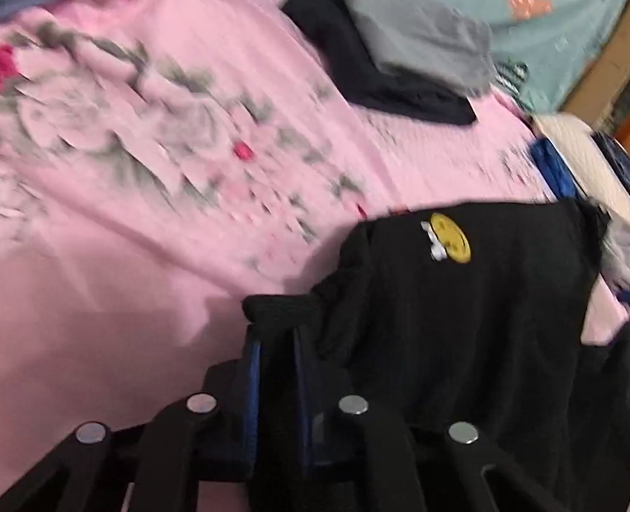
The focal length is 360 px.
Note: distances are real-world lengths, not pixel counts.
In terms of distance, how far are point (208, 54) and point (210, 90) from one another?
4.6 centimetres

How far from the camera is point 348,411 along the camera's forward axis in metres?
0.077

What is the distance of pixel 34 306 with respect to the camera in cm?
11.2

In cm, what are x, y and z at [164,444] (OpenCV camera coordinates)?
(-3.0, 3.9, 6.2)

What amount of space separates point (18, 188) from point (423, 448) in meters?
0.191

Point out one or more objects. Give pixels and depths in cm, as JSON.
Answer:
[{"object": "black pants", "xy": [477, 328], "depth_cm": 21.3}]

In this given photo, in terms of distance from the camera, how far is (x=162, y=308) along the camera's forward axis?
0.143 meters

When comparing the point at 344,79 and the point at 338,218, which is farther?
the point at 344,79

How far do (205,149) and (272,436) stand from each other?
0.160 m

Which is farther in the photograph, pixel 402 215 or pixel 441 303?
pixel 402 215

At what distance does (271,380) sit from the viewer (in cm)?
12.3

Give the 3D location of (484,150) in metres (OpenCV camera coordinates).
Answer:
(0.240, -0.143, 0.445)

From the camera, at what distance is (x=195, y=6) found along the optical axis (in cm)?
25.6

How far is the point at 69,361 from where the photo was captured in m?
0.111

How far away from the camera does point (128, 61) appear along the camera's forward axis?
0.627 feet

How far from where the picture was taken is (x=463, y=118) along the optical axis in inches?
16.60

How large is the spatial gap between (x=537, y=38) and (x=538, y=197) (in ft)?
1.488

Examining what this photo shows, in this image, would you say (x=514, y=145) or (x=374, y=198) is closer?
(x=374, y=198)
